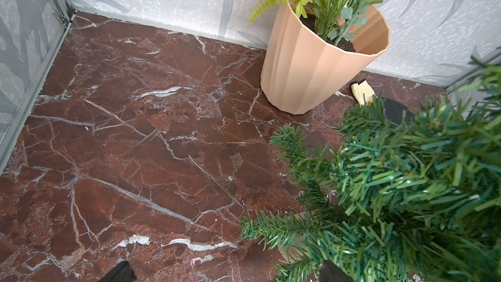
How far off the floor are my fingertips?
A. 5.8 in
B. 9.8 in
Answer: B
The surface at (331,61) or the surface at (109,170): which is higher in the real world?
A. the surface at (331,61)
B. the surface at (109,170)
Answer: A
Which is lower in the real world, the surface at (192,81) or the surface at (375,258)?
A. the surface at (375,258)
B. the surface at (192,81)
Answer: B
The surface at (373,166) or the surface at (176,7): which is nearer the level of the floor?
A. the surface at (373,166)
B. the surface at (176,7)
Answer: B
